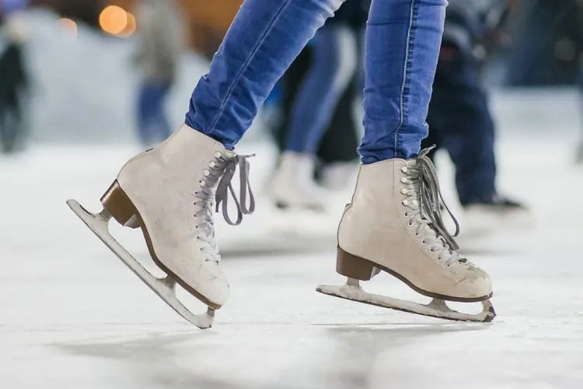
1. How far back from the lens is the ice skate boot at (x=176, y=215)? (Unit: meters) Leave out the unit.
1.99
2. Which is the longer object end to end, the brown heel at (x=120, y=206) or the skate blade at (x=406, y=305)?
skate blade
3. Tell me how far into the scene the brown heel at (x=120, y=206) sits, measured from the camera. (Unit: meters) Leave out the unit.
2.03
